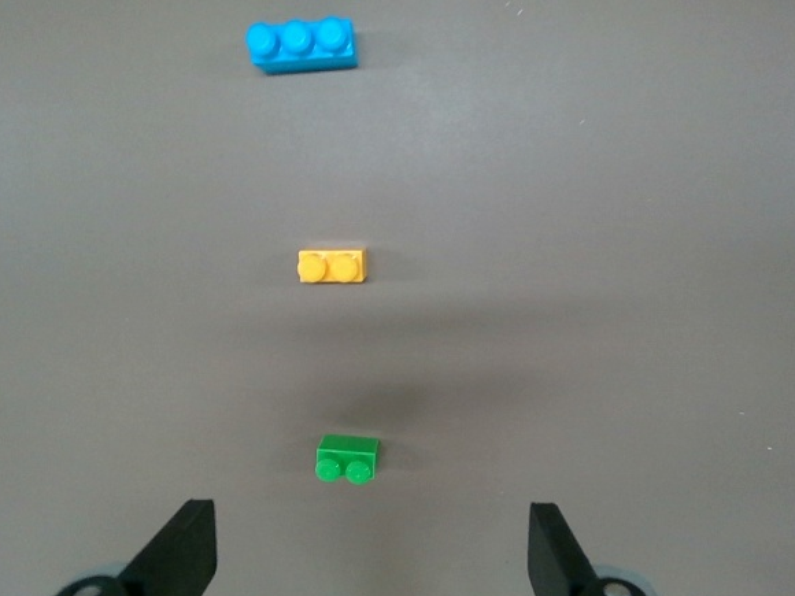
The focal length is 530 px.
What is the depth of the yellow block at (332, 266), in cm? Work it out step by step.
Actual span ≈ 6.5 cm
Endpoints: (298, 266), (365, 266)
Apparent span = 365 - 298 = 67 px
Depth = focal length · actual span / apparent span = 530 · 6.5 / 67 = 51.4 cm
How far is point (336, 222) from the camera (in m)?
0.550
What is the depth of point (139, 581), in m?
0.114
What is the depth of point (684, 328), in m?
0.562
